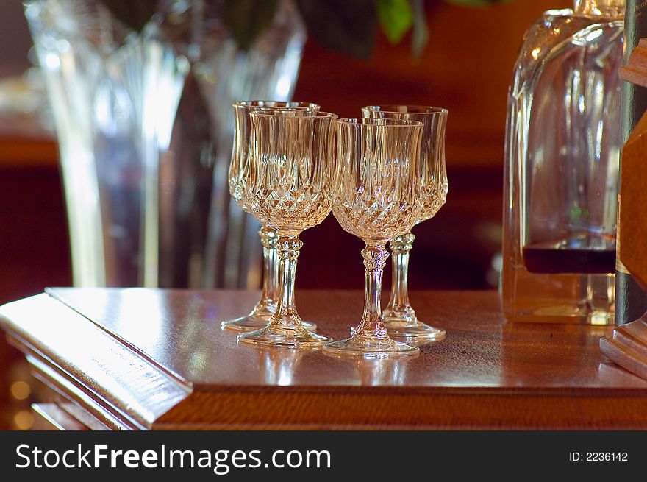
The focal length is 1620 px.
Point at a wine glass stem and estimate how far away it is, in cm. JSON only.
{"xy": [373, 291], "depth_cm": 89.1}
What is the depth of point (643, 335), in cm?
85.4
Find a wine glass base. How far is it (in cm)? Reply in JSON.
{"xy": [370, 349], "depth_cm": 88.0}
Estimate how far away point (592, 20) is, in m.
0.978
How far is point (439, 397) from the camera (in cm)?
80.4
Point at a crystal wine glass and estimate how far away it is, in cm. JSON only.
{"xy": [376, 213], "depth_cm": 86.9}
